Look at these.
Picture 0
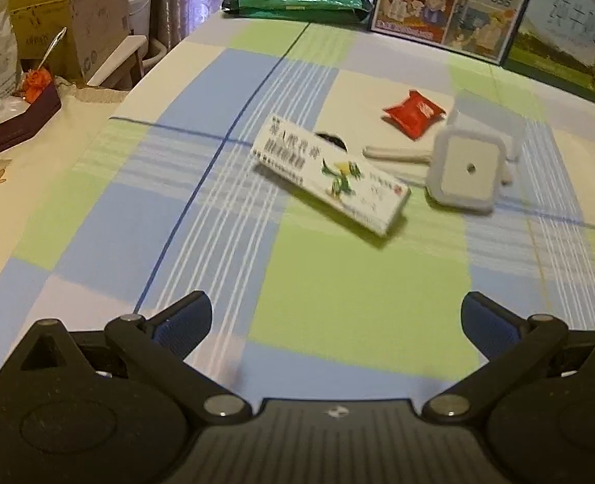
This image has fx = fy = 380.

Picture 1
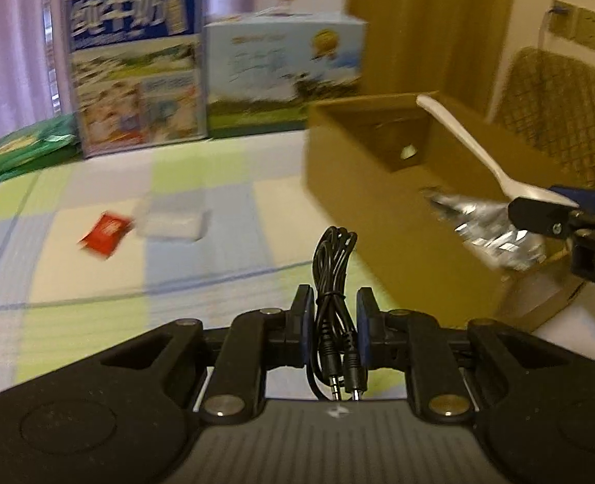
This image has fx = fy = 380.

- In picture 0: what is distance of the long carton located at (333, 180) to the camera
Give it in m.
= 0.273
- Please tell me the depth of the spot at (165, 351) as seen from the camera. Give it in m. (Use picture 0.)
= 0.082
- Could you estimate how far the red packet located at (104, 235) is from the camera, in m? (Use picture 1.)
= 0.421
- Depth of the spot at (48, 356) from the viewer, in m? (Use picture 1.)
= 0.308
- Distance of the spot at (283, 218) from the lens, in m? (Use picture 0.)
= 0.283
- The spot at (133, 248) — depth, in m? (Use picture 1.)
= 0.430
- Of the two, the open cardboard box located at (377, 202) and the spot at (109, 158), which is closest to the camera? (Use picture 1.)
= open cardboard box located at (377, 202)
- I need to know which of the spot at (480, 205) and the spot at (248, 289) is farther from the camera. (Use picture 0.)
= spot at (480, 205)
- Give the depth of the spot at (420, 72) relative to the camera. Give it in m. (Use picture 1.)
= 0.832
